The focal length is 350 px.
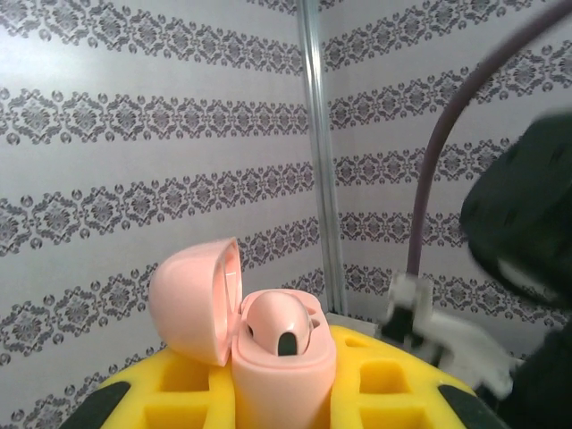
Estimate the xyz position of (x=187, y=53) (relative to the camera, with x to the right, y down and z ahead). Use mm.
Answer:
(-164, -290, 616)

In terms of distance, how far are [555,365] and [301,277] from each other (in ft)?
2.273

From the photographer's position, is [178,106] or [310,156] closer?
[178,106]

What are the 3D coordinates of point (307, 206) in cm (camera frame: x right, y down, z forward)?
(6.5, -2.6, 85.4)

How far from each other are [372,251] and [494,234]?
28.15 inches

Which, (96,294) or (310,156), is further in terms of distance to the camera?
(310,156)

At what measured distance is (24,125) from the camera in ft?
1.467

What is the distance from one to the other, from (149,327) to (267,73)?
0.555 m

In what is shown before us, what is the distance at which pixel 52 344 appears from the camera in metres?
0.471

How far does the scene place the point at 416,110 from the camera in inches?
27.59

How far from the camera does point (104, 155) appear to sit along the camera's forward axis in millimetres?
518

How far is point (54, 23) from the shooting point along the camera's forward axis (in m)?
0.470

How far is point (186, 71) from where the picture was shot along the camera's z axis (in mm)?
615

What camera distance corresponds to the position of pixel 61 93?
18.75 inches

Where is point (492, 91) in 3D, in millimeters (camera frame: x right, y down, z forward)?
(369, -219, 606)

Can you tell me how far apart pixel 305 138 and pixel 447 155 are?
320mm

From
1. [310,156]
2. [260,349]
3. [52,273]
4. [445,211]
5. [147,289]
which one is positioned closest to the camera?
[260,349]

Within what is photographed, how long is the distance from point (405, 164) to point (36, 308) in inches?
27.05

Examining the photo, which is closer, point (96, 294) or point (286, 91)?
point (96, 294)

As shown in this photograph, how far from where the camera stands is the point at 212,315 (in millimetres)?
64

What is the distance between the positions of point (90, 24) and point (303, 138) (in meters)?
0.482

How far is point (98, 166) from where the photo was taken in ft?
1.682

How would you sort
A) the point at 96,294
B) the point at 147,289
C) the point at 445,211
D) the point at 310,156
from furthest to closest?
the point at 310,156
the point at 445,211
the point at 147,289
the point at 96,294
